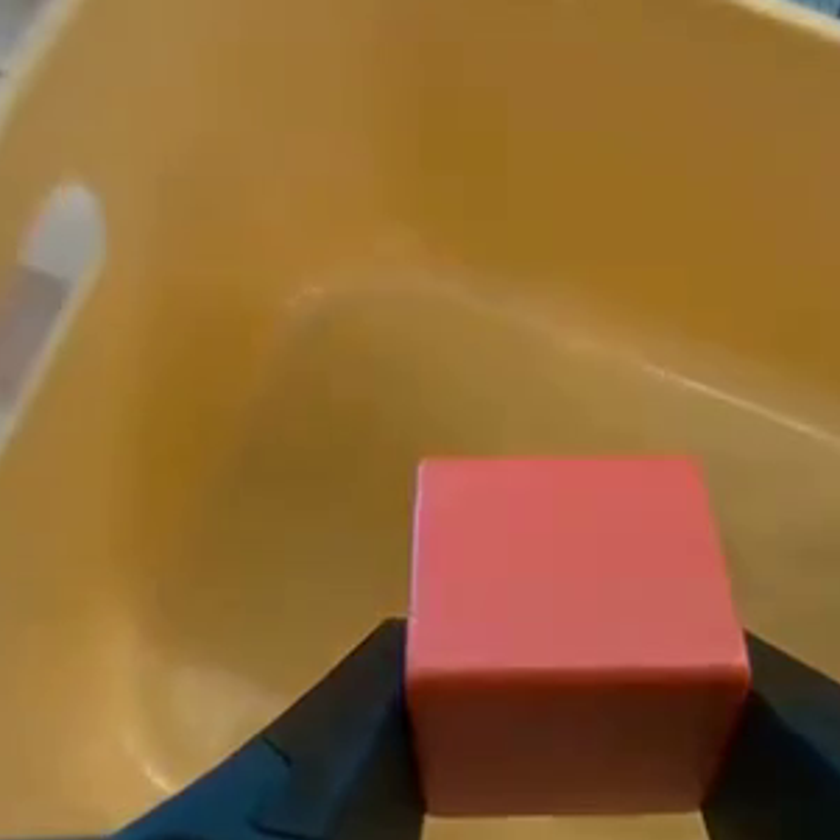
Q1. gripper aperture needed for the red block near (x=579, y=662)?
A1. 3.0 cm, roughly.

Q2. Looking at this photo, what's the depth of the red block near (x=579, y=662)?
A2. 8.0 cm, roughly.

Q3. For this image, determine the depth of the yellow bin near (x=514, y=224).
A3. It's 16.5 cm away.

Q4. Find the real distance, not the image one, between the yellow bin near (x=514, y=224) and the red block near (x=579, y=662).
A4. Approximately 10.7 cm.

